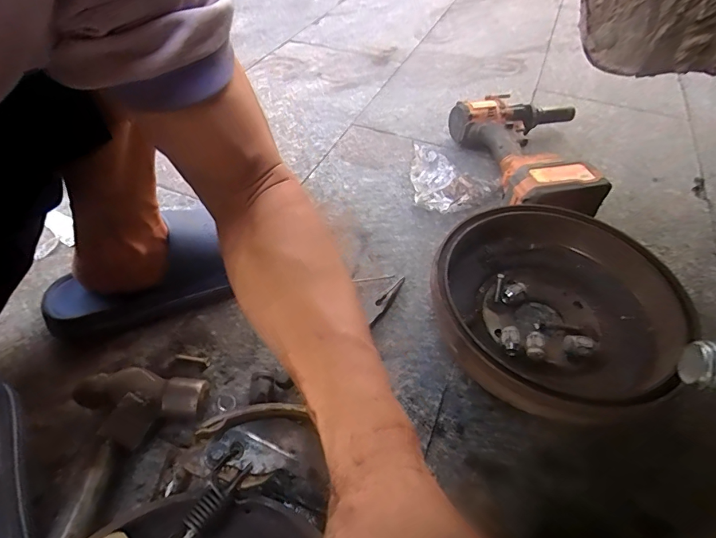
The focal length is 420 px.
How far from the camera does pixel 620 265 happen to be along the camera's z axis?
50.4 centimetres

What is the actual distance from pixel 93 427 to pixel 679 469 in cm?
54.8

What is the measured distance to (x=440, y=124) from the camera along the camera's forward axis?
0.78m

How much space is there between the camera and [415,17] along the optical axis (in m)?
1.10

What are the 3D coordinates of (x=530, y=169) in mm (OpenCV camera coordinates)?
(236, -136, 571)

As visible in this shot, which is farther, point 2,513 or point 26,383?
point 26,383

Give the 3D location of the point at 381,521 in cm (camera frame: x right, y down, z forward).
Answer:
(0.8, 9.0, 14.9)

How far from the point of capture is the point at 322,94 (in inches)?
33.66

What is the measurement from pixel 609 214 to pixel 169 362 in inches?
25.26

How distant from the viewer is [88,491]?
1.099 ft

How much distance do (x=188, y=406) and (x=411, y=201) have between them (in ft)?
1.35

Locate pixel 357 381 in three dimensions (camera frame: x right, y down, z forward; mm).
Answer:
(0, 55, 205)

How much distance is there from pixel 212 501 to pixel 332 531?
7.61 inches

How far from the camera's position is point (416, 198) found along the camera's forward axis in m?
0.63

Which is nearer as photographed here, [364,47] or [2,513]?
[2,513]

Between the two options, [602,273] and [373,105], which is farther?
[373,105]

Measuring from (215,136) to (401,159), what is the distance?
49.9 centimetres

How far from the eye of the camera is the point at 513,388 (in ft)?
1.38

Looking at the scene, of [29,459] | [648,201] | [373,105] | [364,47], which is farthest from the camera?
[364,47]

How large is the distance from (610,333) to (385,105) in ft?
1.89

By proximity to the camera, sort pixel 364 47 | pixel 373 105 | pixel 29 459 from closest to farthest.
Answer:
pixel 29 459
pixel 373 105
pixel 364 47

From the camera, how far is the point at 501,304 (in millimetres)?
503

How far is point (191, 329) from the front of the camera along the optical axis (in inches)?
18.47
